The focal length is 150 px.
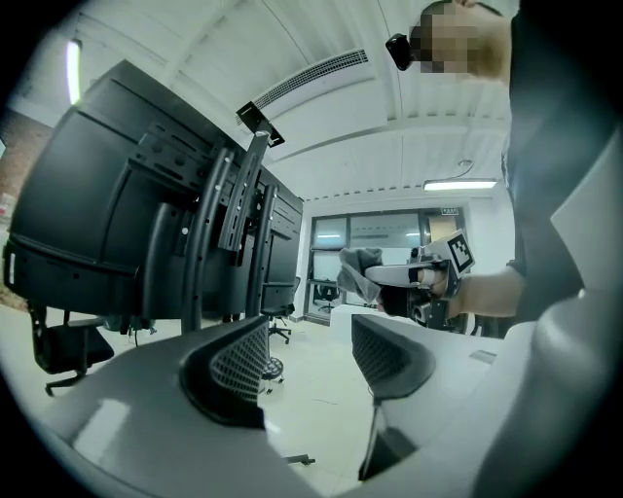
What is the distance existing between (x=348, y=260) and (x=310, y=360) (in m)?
2.119

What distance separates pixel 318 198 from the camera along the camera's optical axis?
11.627ft

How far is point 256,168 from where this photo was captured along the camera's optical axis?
1.657ft

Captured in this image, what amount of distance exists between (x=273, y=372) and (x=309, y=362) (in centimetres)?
72.0

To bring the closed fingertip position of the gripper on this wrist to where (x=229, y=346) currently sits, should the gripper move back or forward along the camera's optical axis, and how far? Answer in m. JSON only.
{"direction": "back", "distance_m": 0.055}

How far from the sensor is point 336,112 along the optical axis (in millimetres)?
1071

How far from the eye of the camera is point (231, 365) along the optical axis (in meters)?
0.054

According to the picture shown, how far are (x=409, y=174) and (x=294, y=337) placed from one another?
351.8 cm

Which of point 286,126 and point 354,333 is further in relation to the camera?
point 286,126

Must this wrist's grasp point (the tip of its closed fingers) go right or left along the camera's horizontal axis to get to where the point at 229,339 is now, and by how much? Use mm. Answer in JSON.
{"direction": "left", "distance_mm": 46}

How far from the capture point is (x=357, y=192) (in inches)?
118.27

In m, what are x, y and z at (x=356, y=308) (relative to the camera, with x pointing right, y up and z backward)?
(0.915, -1.207, -2.657)

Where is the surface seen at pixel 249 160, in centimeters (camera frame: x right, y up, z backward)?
(-21.8, 31.4, -47.2)

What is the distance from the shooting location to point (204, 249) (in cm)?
31.0

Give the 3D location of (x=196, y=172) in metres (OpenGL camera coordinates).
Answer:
(-0.306, 0.201, -0.316)

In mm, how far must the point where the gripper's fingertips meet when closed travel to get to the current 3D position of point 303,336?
2861

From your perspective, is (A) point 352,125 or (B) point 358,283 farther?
(A) point 352,125

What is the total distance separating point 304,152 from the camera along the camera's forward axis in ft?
5.810

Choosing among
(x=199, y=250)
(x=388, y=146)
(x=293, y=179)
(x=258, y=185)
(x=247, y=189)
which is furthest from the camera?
(x=293, y=179)

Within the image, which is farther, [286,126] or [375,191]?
[375,191]

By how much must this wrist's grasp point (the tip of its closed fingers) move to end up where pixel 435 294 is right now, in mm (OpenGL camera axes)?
(180, -18, -65)

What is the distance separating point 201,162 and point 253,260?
13.36 inches

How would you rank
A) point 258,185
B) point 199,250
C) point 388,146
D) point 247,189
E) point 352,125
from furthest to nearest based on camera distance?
point 388,146 → point 352,125 → point 258,185 → point 247,189 → point 199,250

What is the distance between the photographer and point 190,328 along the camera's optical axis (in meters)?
0.266

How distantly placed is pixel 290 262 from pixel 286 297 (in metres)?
0.206

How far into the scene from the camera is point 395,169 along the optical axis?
211.0 cm

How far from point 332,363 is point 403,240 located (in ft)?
8.888
